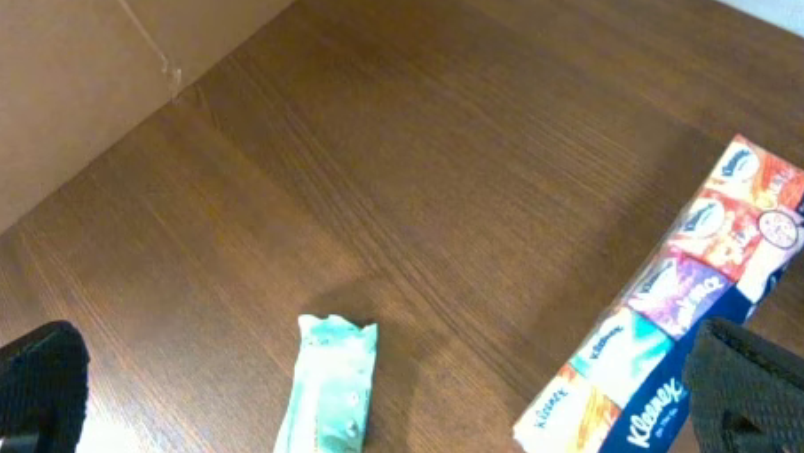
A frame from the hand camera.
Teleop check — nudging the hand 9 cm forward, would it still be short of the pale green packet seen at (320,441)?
Yes.
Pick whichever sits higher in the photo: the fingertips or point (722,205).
In the photo, point (722,205) appears higher than the fingertips.
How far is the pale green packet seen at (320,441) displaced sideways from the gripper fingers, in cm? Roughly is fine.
Should be 6 cm left.
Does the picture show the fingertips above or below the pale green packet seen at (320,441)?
In the picture, the fingertips are above the pale green packet seen at (320,441).
